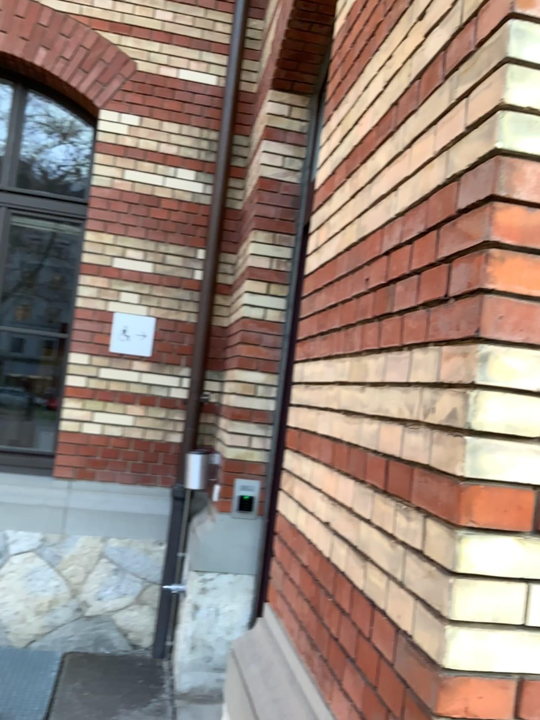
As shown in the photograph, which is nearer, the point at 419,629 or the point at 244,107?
the point at 419,629

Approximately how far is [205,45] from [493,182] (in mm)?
3946

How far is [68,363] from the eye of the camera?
4.34 meters

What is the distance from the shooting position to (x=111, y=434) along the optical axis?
14.3 ft

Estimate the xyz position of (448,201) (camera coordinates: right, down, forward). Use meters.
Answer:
(0.31, -0.27, 1.20)

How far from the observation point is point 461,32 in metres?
1.24

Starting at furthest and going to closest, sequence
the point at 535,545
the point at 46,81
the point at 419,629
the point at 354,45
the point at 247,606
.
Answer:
the point at 46,81 > the point at 247,606 > the point at 354,45 > the point at 419,629 > the point at 535,545

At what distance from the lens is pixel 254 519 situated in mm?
3713

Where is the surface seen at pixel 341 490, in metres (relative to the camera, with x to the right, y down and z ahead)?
(0.17, 0.30, 1.62)

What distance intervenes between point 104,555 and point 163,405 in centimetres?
98

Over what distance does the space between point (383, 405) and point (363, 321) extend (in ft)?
0.88

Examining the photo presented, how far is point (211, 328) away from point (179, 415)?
602mm

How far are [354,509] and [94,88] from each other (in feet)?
12.4

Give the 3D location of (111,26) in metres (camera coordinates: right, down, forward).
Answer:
(-1.01, -2.12, 4.42)

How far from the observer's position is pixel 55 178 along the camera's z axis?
4.56m

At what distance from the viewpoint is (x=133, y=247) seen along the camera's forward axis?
4417 mm

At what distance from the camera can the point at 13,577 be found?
4127mm

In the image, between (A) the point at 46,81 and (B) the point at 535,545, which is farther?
(A) the point at 46,81

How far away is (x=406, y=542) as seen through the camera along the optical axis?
1188mm

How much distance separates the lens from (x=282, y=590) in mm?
2062

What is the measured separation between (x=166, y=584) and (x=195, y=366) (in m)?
1.36

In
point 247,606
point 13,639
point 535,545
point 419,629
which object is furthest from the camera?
point 13,639

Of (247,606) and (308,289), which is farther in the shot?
(247,606)
